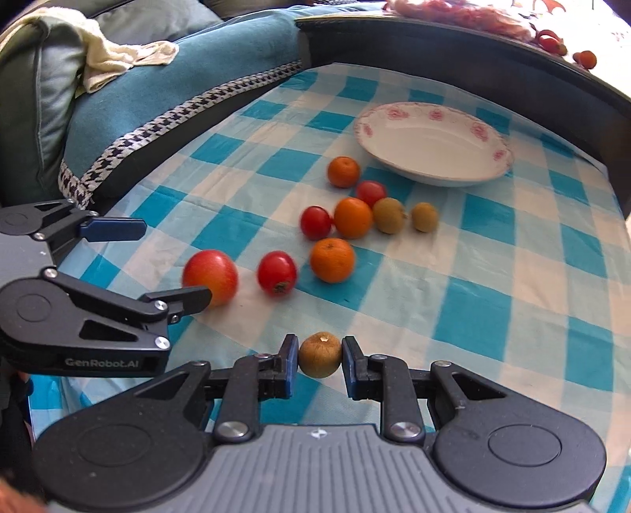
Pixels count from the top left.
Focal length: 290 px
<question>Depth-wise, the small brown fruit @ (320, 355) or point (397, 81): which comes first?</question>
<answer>The small brown fruit @ (320, 355)</answer>
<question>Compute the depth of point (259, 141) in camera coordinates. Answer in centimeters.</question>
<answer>35.6 centimeters</answer>
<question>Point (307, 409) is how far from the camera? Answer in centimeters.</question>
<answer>17.1 centimeters</answer>
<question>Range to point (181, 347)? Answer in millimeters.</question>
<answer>204 millimeters</answer>
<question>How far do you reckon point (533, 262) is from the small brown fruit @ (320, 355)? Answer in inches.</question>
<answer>8.4 inches</answer>
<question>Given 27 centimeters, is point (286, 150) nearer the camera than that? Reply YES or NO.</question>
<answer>NO</answer>
